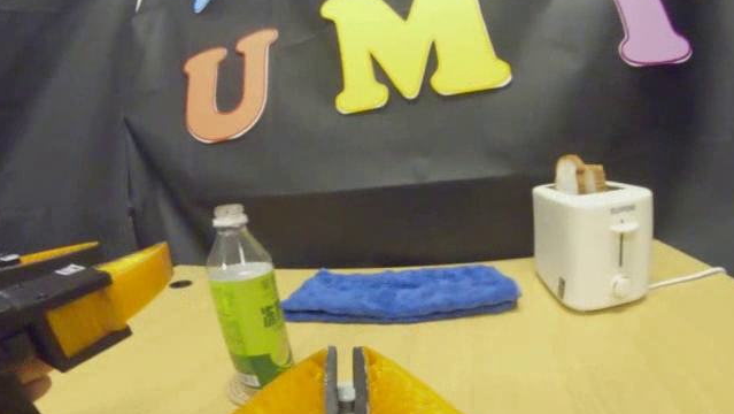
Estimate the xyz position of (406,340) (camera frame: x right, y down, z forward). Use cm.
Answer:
(4.7, 17.7, 40.4)

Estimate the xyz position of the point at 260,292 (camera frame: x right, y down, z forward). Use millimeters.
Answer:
(-85, 79, 282)

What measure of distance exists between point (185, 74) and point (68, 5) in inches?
22.93

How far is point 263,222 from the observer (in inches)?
30.49

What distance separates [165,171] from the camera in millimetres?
863

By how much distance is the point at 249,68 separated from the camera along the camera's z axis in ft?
2.546

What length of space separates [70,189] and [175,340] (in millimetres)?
680

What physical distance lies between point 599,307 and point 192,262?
0.894m

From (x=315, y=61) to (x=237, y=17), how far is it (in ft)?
1.027

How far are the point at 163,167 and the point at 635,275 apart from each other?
1.017m

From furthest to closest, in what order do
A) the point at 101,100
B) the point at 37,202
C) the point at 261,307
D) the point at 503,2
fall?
the point at 101,100 > the point at 37,202 > the point at 503,2 > the point at 261,307

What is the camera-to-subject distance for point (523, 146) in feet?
1.859

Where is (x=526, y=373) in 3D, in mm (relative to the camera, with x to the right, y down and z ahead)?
(151, 178, 292)

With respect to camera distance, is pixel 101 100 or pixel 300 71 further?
pixel 101 100

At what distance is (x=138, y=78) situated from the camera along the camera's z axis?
89.1 centimetres

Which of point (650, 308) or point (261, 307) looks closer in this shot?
point (261, 307)

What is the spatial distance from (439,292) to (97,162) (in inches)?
37.63

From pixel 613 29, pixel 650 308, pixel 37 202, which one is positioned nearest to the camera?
pixel 650 308

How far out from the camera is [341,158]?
70.0 cm

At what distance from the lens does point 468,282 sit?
1.652 ft

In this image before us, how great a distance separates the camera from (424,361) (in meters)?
0.350

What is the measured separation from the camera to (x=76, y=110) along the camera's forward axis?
77.7cm
